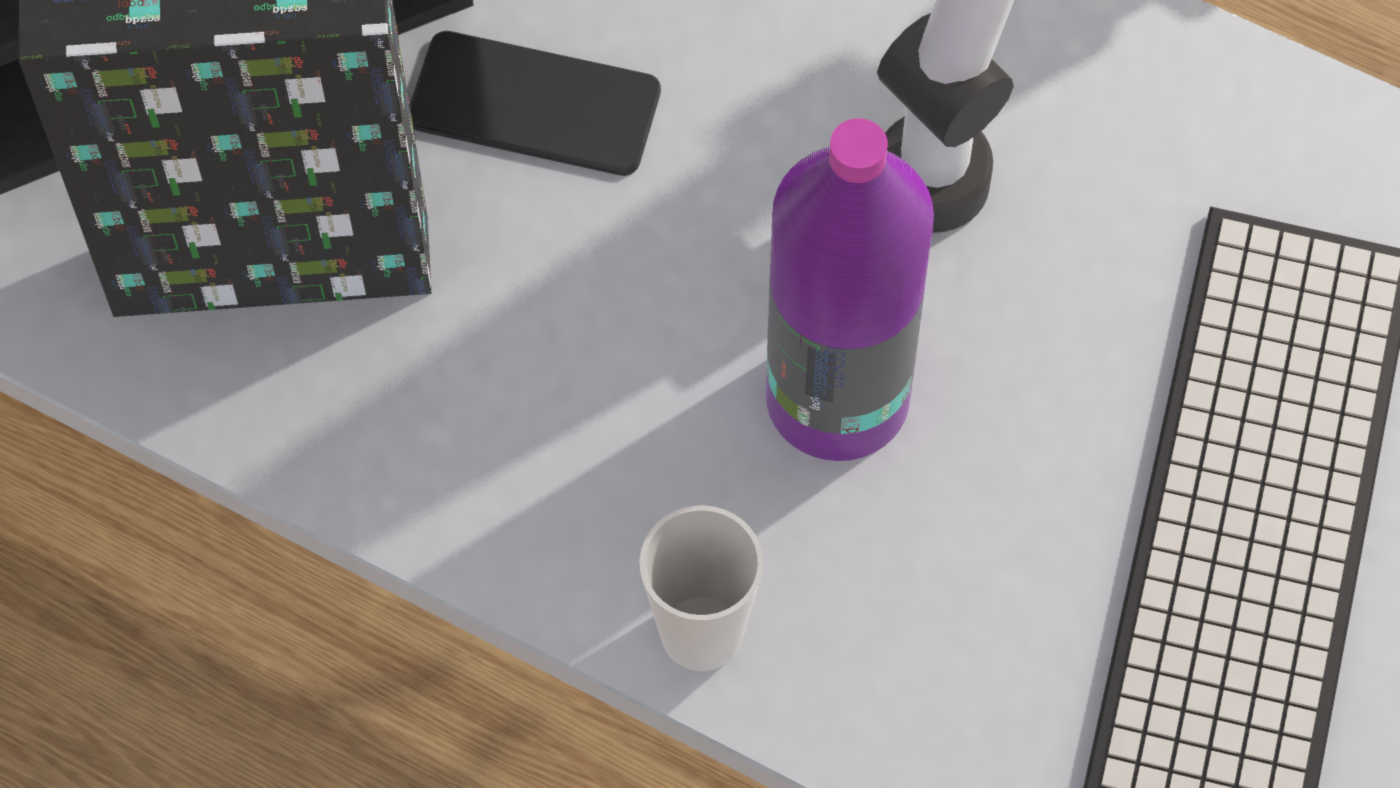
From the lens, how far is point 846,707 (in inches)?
75.60

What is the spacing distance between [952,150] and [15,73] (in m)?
0.60

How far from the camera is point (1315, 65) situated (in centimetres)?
210.3

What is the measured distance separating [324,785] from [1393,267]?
0.97 m

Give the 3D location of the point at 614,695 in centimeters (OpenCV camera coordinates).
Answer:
(-5.0, 17.6, 193.0)

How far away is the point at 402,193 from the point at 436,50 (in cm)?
21.0

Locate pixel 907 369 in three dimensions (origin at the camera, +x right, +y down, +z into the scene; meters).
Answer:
(0.121, -0.014, 1.917)

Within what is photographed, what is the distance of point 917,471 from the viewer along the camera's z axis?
1.98m

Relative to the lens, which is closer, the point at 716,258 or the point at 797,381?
the point at 797,381

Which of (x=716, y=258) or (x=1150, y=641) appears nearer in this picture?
(x=1150, y=641)

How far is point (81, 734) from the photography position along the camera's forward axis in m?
2.58

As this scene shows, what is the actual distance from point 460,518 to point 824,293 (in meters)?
0.31

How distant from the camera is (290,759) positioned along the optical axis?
8.429 ft

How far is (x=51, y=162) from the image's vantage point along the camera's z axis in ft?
6.76

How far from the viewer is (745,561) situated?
1875 mm

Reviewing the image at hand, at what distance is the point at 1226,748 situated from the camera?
189.1 centimetres

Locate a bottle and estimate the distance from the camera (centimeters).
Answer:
(846, 294), 178.6 centimeters

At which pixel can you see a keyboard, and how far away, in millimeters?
[1253,513], 1953 millimeters
